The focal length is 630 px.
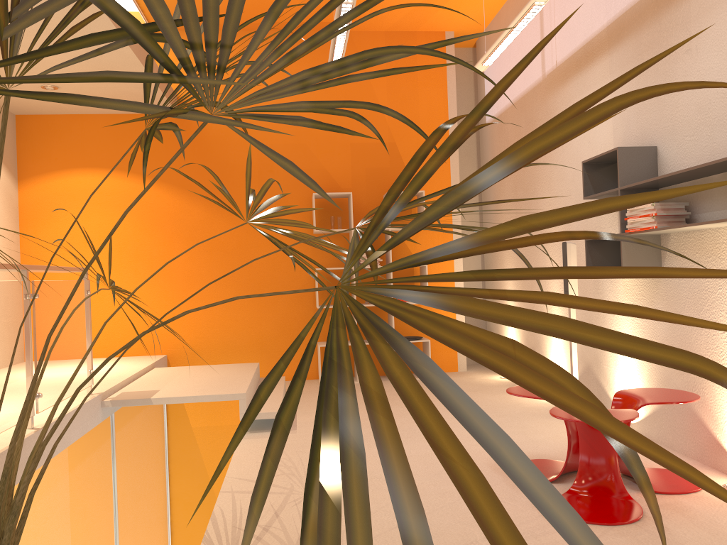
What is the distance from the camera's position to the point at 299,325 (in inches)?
272

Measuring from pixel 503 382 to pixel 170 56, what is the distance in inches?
194

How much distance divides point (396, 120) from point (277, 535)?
5.22 meters

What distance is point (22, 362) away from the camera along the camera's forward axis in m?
3.31

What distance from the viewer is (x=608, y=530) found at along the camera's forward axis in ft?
8.77

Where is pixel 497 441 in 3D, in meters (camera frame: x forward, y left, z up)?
(0.68, -0.14, -0.18)

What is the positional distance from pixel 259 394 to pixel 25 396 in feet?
10.0

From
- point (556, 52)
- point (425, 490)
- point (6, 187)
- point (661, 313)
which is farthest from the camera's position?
point (6, 187)

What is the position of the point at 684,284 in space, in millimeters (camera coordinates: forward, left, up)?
(3621, -1848, -67)

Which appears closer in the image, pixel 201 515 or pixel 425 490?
pixel 425 490

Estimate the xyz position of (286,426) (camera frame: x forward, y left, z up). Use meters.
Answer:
(0.79, 0.10, -0.19)

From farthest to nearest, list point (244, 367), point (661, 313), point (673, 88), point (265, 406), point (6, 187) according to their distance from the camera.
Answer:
point (6, 187), point (244, 367), point (265, 406), point (673, 88), point (661, 313)

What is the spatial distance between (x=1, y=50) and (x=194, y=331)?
19.7 feet

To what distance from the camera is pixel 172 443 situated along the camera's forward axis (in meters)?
6.76

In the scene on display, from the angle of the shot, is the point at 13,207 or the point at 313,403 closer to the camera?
the point at 313,403

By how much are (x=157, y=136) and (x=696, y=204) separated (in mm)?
2877

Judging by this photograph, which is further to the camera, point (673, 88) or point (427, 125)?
point (427, 125)

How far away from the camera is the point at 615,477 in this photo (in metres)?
3.05

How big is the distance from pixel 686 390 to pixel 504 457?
137 inches

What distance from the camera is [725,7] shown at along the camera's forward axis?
3198 millimetres

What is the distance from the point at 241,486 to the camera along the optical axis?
3423 millimetres

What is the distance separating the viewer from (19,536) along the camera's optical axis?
5.15ft

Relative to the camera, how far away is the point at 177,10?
1.47m
